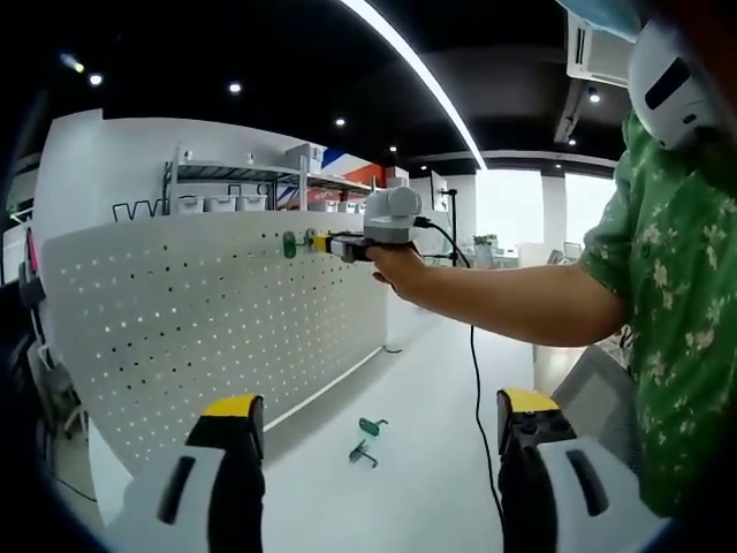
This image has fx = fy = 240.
Need depth of pixel [229, 297] from the camera. [meters]
about 0.30 metres
From the camera's point of view, how much farther is pixel [494, 165] than pixel [358, 475]? [meters]
about 4.64 metres
What's the camera's distance to pixel [532, 230]? [meters]
about 4.70 metres
What is the distance between pixel [358, 475] and pixel [229, 297], measured point to point? [meters]
about 0.32 metres
